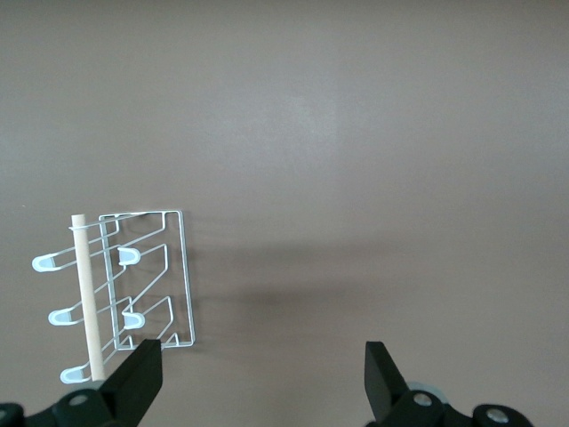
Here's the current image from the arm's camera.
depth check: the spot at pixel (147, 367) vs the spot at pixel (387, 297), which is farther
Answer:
the spot at pixel (387, 297)
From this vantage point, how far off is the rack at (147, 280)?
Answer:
roughly 56.8 cm
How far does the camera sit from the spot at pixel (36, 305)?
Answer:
roughly 57.6 cm
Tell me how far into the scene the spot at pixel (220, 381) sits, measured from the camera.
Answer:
roughly 58.6 cm
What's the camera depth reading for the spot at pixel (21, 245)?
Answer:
roughly 56.4 cm
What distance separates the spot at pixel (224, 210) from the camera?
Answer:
roughly 55.2 cm
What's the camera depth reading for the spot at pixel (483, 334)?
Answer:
roughly 56.9 cm
